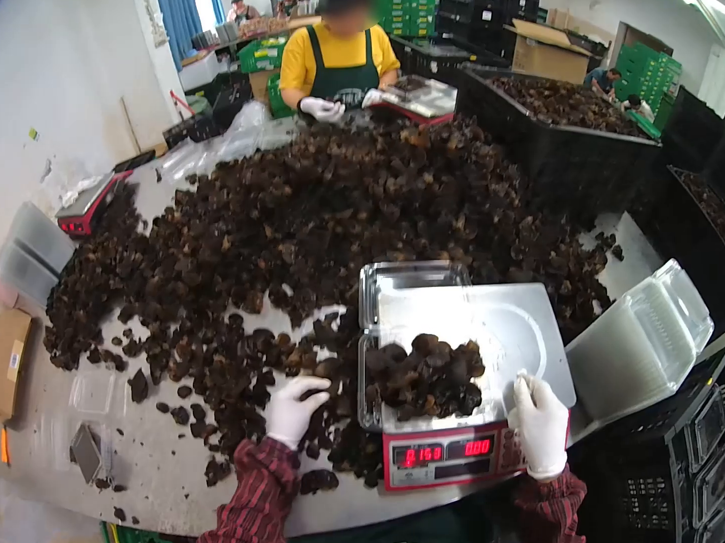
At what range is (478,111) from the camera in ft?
2.255

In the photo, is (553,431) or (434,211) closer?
(553,431)

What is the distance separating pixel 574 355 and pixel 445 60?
119.3cm

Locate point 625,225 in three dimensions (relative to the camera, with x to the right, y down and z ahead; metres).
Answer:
(0.835, -0.165, 0.705)

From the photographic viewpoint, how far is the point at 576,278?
1.859ft

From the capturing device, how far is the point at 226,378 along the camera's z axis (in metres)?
0.492

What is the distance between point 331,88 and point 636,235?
1193 millimetres

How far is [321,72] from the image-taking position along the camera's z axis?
3.225 feet

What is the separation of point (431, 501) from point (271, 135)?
1.141m

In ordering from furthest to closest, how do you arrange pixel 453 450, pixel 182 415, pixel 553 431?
pixel 182 415
pixel 453 450
pixel 553 431

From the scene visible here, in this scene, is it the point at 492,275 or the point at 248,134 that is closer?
the point at 492,275

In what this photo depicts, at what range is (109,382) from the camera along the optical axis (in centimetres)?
49.0

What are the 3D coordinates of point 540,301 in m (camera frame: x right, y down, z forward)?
(0.303, 0.047, 0.460)

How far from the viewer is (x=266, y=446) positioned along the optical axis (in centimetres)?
35.8

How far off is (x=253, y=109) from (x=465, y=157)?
2.389 meters

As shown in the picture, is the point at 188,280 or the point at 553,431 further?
the point at 188,280

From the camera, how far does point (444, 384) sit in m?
0.363

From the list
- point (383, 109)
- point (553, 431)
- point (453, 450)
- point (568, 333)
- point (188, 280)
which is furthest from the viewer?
point (383, 109)

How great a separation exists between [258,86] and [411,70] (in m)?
1.830

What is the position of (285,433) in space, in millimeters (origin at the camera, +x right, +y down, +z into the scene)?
(-107, 221, 370)

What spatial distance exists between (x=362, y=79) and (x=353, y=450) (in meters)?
1.208

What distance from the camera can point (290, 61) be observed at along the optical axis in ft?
3.106

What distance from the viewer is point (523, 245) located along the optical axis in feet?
1.791
